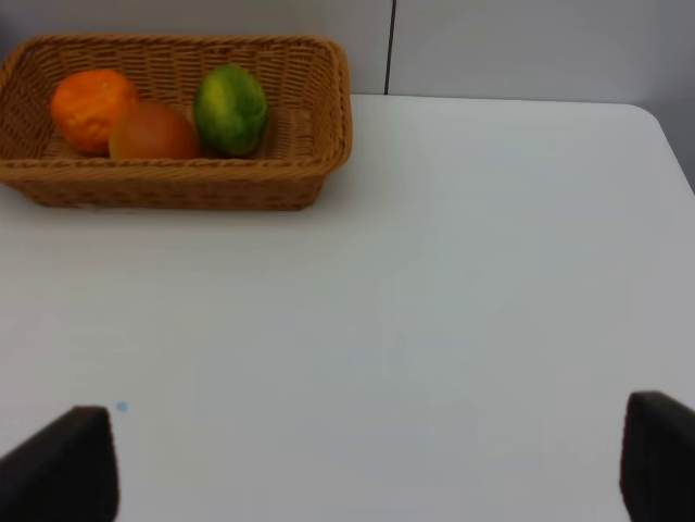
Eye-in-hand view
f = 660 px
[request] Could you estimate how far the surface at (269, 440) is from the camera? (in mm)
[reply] The surface at (269, 440) sits about 406 mm away.
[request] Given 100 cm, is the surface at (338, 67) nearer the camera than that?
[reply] Yes
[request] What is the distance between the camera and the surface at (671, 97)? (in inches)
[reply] About 25.7 in.
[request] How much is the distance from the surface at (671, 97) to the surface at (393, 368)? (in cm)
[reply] About 42.2 cm, straight-line.
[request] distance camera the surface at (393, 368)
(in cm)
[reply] Looks like 44.5 cm.
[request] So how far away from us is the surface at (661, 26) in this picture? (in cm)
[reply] The depth is 59.5 cm.
